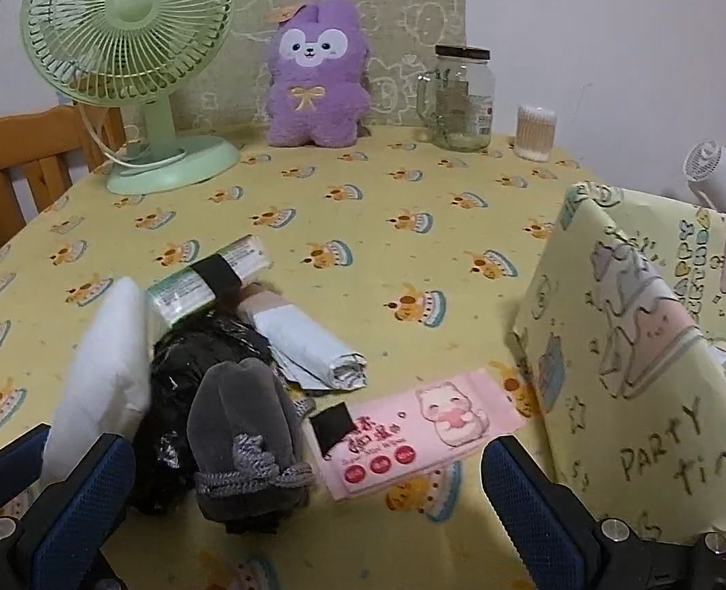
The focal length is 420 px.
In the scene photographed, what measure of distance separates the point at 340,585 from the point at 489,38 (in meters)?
0.689

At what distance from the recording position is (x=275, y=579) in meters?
0.125

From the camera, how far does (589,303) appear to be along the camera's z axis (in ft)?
0.464

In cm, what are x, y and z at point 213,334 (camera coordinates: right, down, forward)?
(-7.1, 1.9, 19.2)

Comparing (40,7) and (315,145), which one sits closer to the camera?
(40,7)

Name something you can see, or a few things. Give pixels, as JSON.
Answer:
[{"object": "storage box", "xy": [673, 354]}]

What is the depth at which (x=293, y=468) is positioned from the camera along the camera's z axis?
0.124 m

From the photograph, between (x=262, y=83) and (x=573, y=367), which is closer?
(x=573, y=367)

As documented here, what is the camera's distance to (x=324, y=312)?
25.2 centimetres

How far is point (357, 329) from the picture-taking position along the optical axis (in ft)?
0.791

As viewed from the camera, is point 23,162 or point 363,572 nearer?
point 363,572

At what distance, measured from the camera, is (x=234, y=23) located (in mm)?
525

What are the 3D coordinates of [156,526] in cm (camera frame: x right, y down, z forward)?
(-8.1, 9.3, 13.6)

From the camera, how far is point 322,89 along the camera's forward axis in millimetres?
496

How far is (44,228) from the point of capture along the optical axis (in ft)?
1.197

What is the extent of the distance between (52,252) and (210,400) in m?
0.311

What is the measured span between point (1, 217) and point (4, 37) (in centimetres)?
39.4

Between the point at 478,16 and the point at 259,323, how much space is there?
592mm
